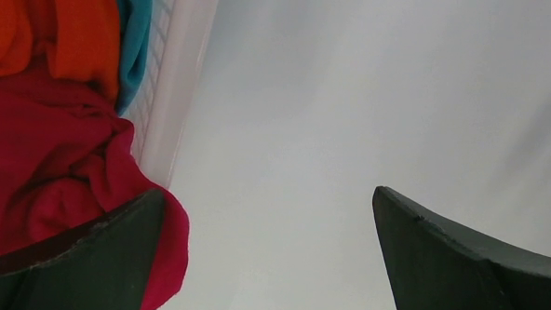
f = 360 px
To reach the orange cloth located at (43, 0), the hand has to go left.
Looking down the gripper's axis, the fingertips are behind the orange cloth by 5.6cm.
